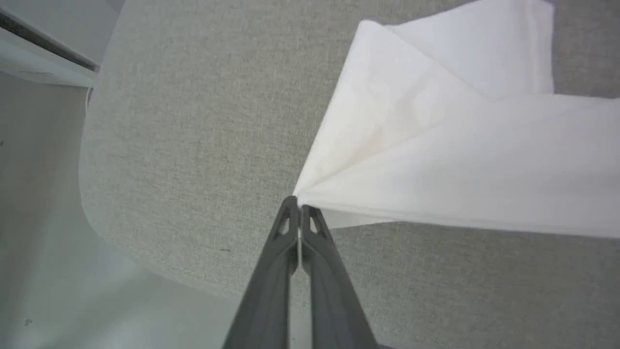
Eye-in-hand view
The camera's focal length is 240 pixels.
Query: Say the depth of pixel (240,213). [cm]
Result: 16.8 centimeters.
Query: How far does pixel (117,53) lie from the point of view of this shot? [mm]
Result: 224 millimeters.
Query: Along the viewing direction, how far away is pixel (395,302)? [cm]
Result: 14.3 centimeters.
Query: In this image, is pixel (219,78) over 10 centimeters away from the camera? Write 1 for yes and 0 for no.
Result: 1
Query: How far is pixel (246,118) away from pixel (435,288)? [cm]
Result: 16.7 centimeters.
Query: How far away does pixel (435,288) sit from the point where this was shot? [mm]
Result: 138 millimeters.
